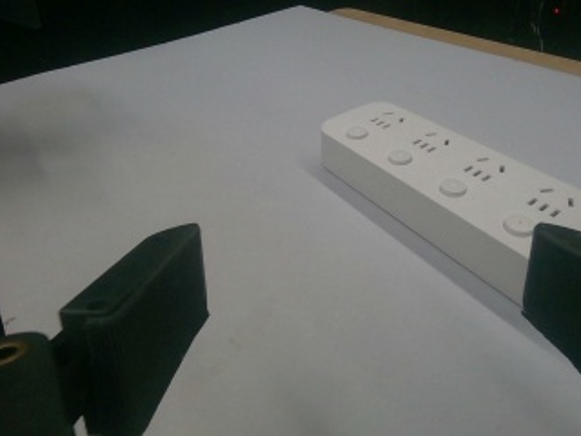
The surface at <434, 255> and the strip @ <472, 193> sit about 40 mm from each other.
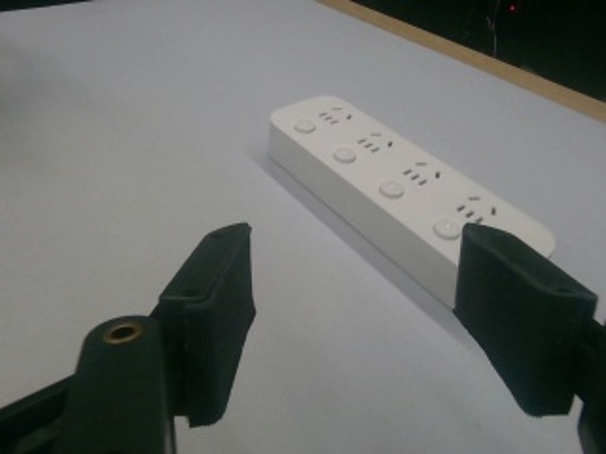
The power strip @ <406, 193> and the surface at <584, 396> sit about 181 mm from each other.
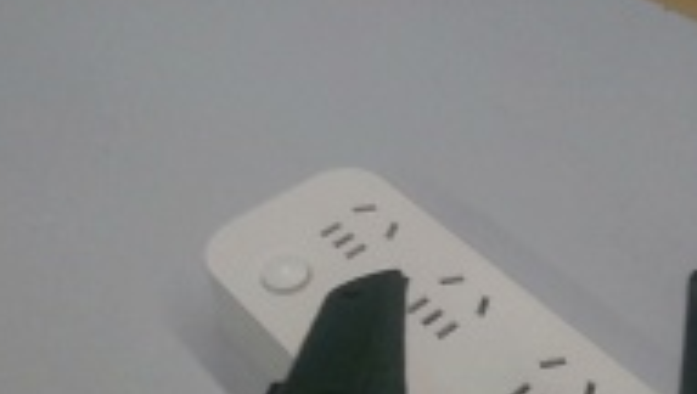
The surface at <450, 209> and the surface at <585, 38> sit about 138 mm from each other.
